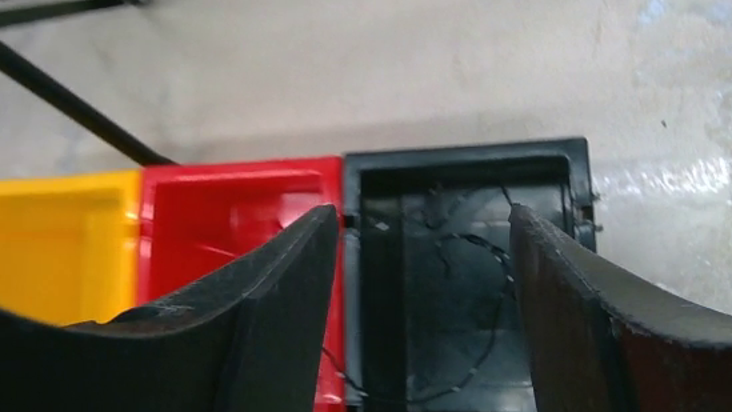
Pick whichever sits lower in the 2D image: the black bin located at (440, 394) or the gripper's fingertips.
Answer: the black bin located at (440, 394)
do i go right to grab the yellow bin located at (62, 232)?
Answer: no
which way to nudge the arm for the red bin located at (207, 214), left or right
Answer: left
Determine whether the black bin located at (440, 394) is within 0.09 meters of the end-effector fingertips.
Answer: no
